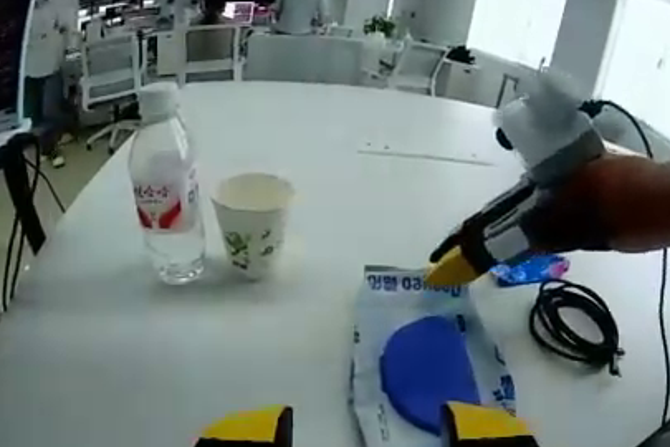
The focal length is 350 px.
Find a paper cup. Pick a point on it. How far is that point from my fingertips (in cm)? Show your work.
Where the fingertips would meet: pixel (361, 391), depth ≈ 12.4 cm
Paper cup: pixel (245, 224), depth ≈ 27.0 cm
Ahead = object depth - fingertip depth = 27.0 - 12.4 = 14.6 cm
Right of the fingertips ≈ -9.6 cm
Down from the fingertips ≈ -7.6 cm
Distance = √(ahead² + right² + down²) = √(14.6² + (-9.6)² + (-7.6)²) = 19.1 cm
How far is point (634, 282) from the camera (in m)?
0.426
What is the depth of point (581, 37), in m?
2.323
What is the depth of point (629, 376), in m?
0.280
